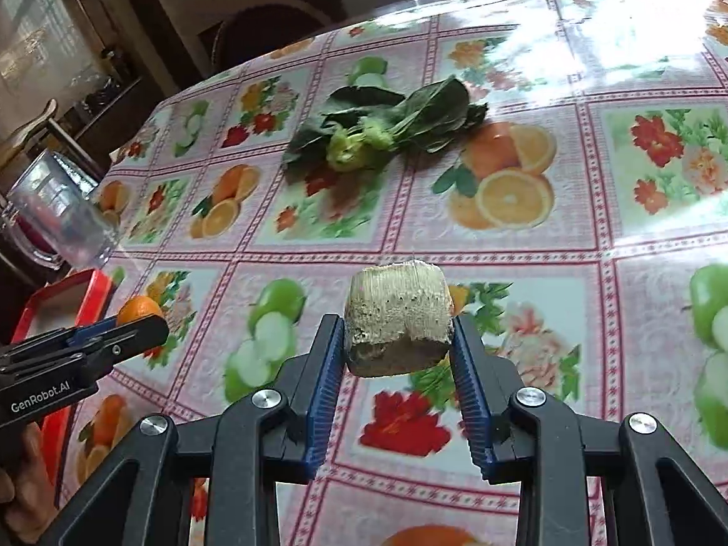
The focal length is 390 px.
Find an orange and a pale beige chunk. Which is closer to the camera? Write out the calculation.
Orange: pixel (515, 200), depth ≈ 22.1 cm
Pale beige chunk: pixel (396, 316), depth ≈ 10.5 cm
Comparison: 10.5 < 22.1
Closer to the camera: pale beige chunk
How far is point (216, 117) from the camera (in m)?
0.423
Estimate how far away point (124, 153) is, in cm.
46.1
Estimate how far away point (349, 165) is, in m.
0.279
